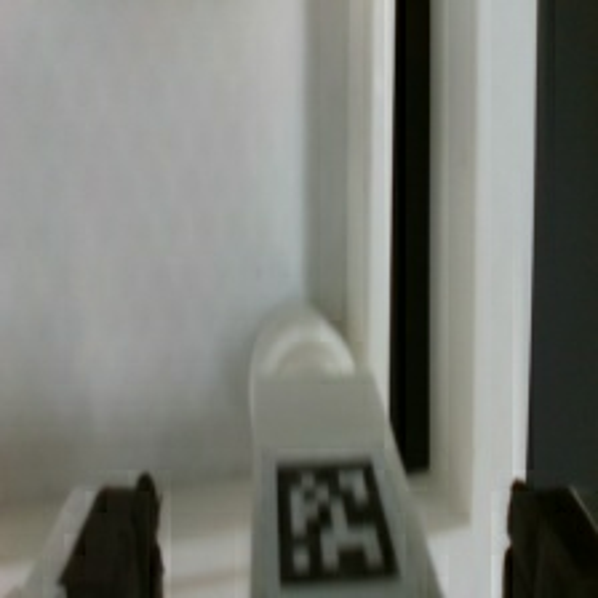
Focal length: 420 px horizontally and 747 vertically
Q1. What's the distance from my viewpoint to the surface at (x=177, y=412)?
A. 14.2 cm
B. 28.1 cm
A1. A

Q2. What's the distance from my viewpoint to the surface at (x=25, y=182)?
A. 19.4 cm
B. 12.9 cm
A2. B

Q3. What's the distance from my viewpoint to the surface at (x=537, y=60)?
A. 16.2 cm
B. 7.8 cm
A3. A

Q4. What's the distance from my viewpoint to the surface at (x=359, y=319)?
A. 14.8 cm
B. 8.4 cm
C. 25.9 cm
D. 4.8 cm
A4. A

